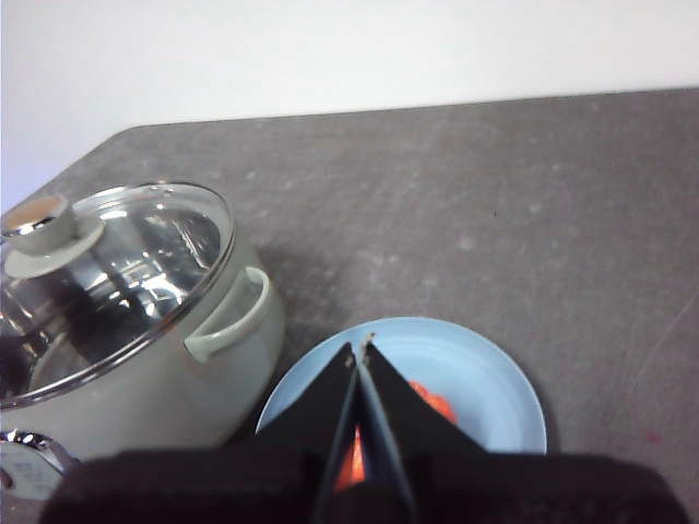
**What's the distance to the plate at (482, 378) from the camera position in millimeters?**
373

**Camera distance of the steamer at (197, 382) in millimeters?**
324

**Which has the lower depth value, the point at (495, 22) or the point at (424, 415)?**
point at (424, 415)

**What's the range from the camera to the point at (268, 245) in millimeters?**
582

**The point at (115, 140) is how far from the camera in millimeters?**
972

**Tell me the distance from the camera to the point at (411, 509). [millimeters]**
71

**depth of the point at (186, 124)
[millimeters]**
957

